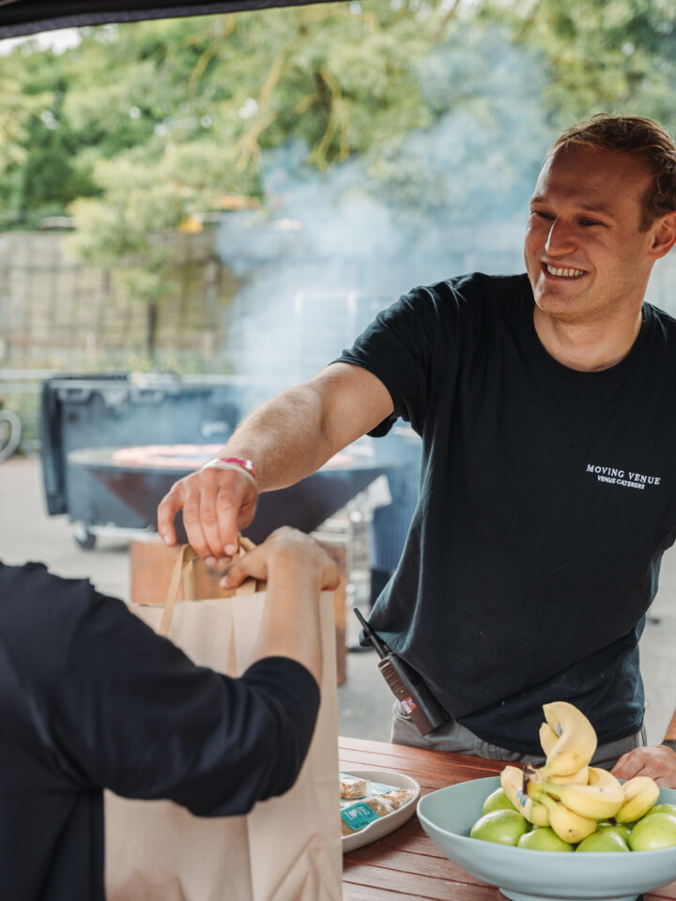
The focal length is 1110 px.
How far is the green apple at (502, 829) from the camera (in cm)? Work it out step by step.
Edges: (476, 821), (526, 831)
Actual size ≈ 5.7 cm
Size in the image = sqrt((526 - 476)^2 + (831 - 821)^2) = 51 px
Distance from the camera = focal length * actual size / size in the image = 1110 * 5.7 / 51 = 124.1 cm
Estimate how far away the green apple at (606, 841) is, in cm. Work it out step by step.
Edges: (575, 849), (630, 849)
Actual size ≈ 5.9 cm
Size in the image = 630 - 575 = 55 px
Distance from the camera = focal length * actual size / size in the image = 1110 * 5.9 / 55 = 119.1 cm
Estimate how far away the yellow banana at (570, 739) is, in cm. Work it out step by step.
Edges: (565, 701), (565, 775)
Actual size ≈ 8.1 cm
Size in the image = 775 - 701 = 74 px
Distance from the camera = focal length * actual size / size in the image = 1110 * 8.1 / 74 = 121.5 cm
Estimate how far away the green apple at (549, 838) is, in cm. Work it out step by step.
Edges: (517, 842), (574, 847)
Actual size ≈ 6.1 cm
Size in the image = sqrt((574 - 517)^2 + (847 - 842)^2) = 57 px
Distance from the camera = focal length * actual size / size in the image = 1110 * 6.1 / 57 = 118.8 cm
